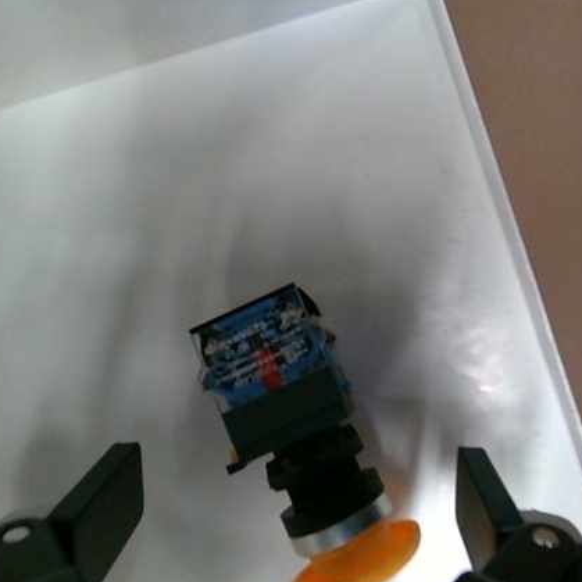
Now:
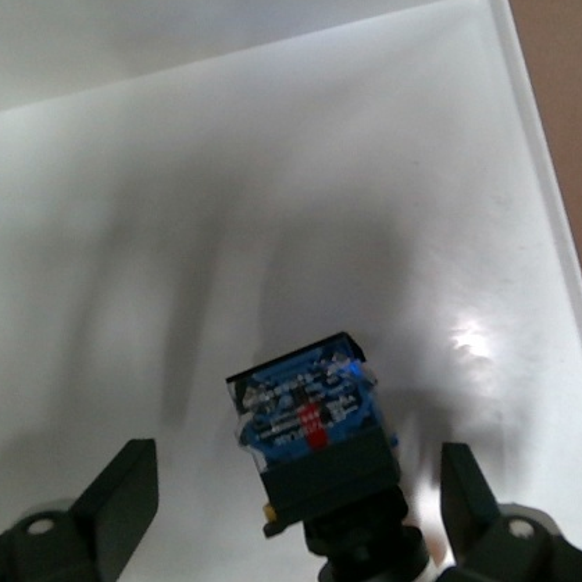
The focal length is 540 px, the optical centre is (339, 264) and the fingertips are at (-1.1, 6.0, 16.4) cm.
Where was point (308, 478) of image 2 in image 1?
[265, 416]
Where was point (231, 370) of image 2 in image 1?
[195, 324]
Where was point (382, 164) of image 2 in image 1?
[335, 141]
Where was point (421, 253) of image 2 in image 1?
[372, 221]
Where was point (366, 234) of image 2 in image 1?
[322, 205]
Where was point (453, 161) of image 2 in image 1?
[398, 135]
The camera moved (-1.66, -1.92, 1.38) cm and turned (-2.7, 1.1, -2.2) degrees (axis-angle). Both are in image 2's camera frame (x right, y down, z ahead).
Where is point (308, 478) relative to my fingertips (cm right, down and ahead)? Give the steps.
Match in image 1: (265, 416)
Lens distortion: small
Corrected for the turn = (265, 416) rotated by (2.7, -1.1, 2.2) degrees = (250, 386)
Disparity in y = 386 - 478 = -92 px
Pixels from centre = 386 - 264 = 122 px
Depth = (focal length * move down - pixels from centre * move ahead) / disparity = (540 * (-1.92) - 122 * 1.38) / (-92) = (-1036.8 - 168.36) / (-92) = -1205.16 / (-92) = 13.1 cm
Right of the camera = (x - centre x) * depth / focal length = (308 - 339) * 13.1 / 540 = -0.8 cm
Down from the camera = (y - centre y) * depth / focal length = (478 - 264) * 13.1 / 540 = 5.2 cm
Offset = (right, down, depth) - fingertips = (-0.8, 5.2, 13.1) - (-1.1, 6.0, 16.4) = (0.3, -0.8, -3.3) cm
If I closed now, would that point be between the fingertips? maybe
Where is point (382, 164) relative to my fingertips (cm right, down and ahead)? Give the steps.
Match in image 1: (335, 141)
Lens distortion: small
Corrected for the turn = (335, 141) rotated by (2.7, -1.1, 2.2) degrees = (330, 114)
Disparity in x = 330 - 382 = -52 px
Pixels from centre = 330 - 339 = -9 px
Depth = (focal length * move right - pixels from centre * move ahead) / disparity = (540 * (-1.66) - (-9) * 1.38) / (-52) = (-896.4 - (-12.42)) / (-52) = -883.98 / (-52) = 17.0 cm
Right of the camera = (x - centre x) * depth / focal length = (382 - 339) * 17.0 / 540 = 1.4 cm
Down from the camera = (y - centre y) * depth / focal length = (164 - 264) * 17.0 / 540 = -3.1 cm
Offset = (right, down, depth) - fingertips = (1.4, -3.1, 17.0) - (-1.1, 6.0, 16.4) = (2.5, -9.1, 0.6) cm
If I closed now, would that point be between the fingertips? no
